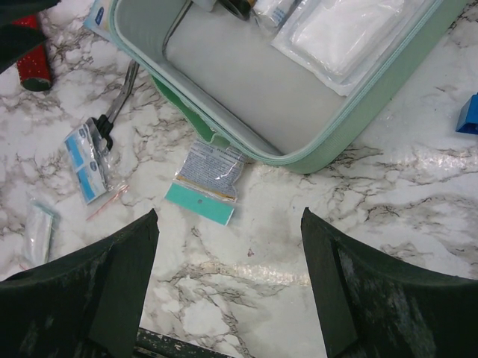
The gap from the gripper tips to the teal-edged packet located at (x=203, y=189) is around 16 centimeters.
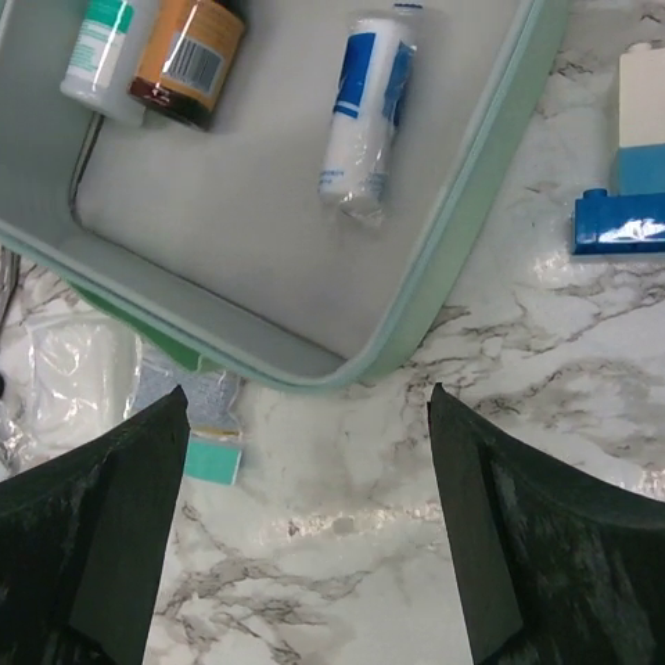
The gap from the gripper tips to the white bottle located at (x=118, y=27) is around 25 centimeters.
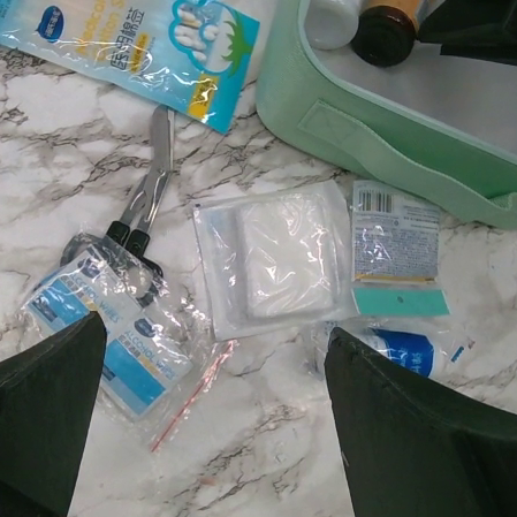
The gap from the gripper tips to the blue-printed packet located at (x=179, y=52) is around 24 centimeters.
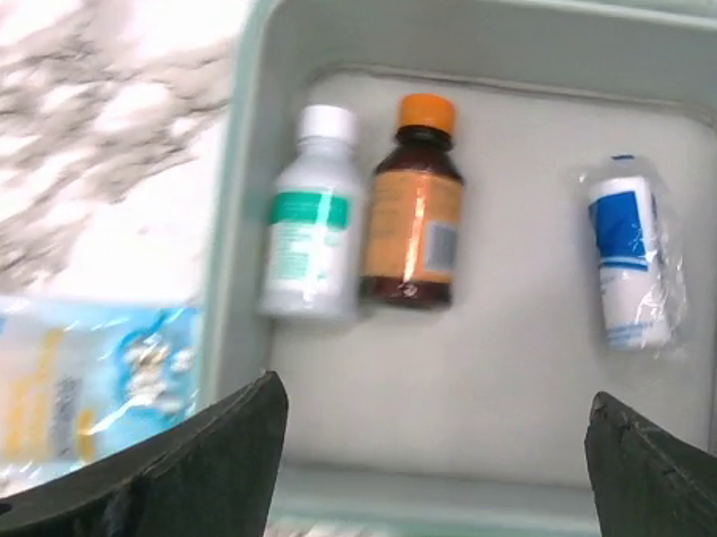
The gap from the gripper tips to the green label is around 16 centimeters.
